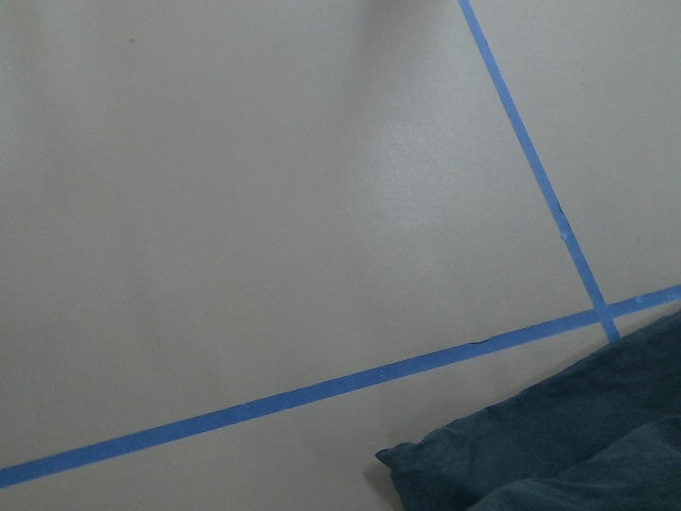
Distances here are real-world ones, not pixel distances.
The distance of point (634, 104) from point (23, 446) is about twenty inches.
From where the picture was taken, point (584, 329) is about fourteen inches away.
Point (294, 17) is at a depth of sixteen inches.
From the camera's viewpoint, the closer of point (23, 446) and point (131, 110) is point (23, 446).
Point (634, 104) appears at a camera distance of sixteen inches.
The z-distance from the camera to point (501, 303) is thirteen inches.
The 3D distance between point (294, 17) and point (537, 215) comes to ten inches.
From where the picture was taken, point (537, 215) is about fifteen inches away.
